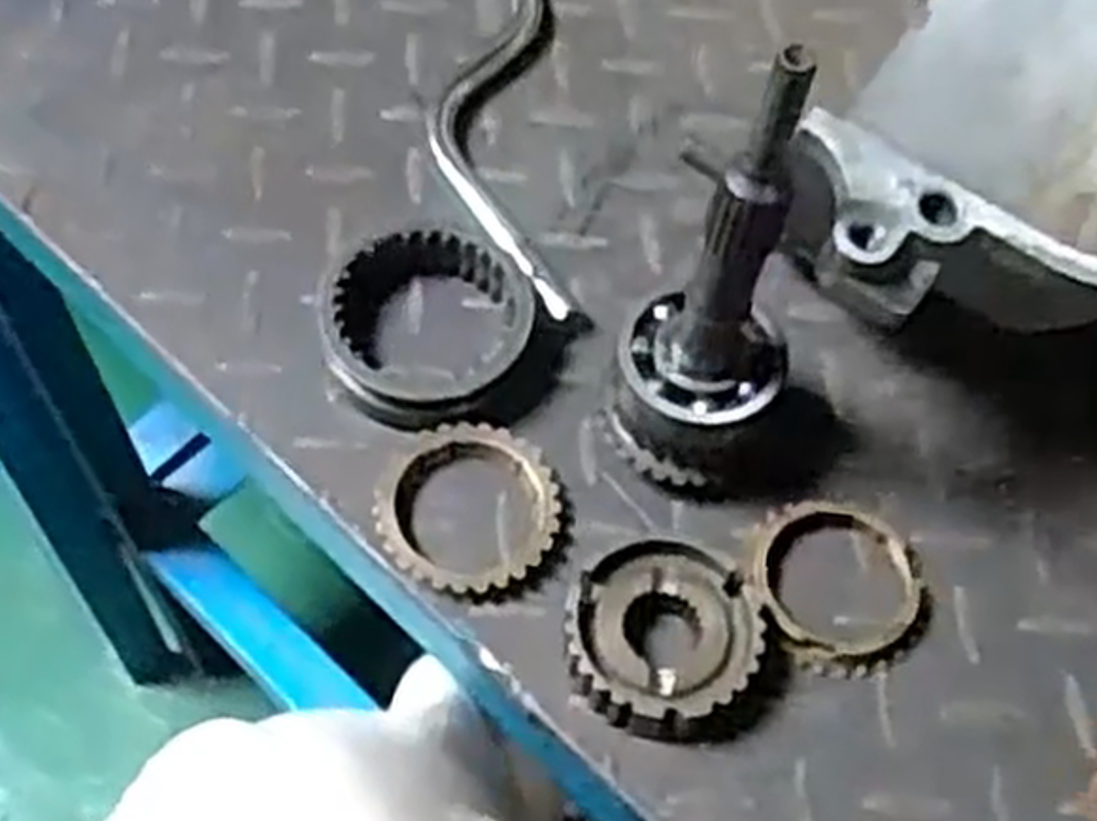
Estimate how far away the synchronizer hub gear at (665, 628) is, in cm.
43.6
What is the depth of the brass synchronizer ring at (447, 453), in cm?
46.0
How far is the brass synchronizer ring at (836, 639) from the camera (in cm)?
44.9
